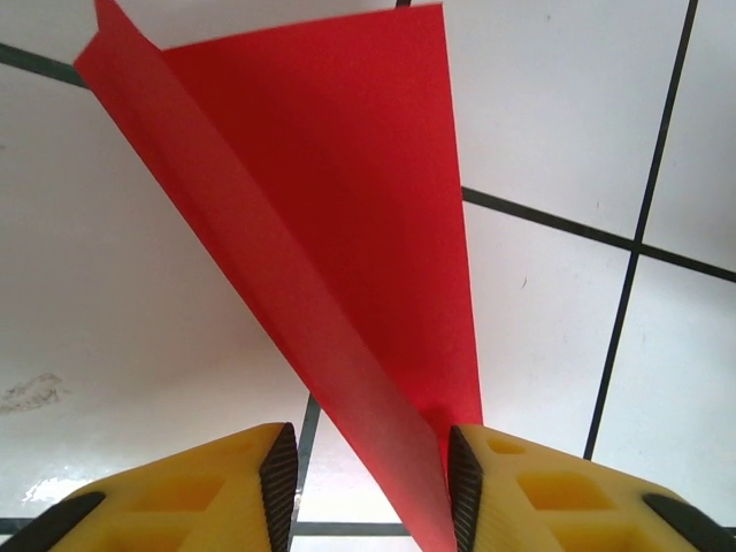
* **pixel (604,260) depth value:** 150mm
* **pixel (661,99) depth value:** 152mm
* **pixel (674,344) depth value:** 165mm
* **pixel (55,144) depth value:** 97mm
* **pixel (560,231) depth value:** 143mm
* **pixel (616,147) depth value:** 147mm
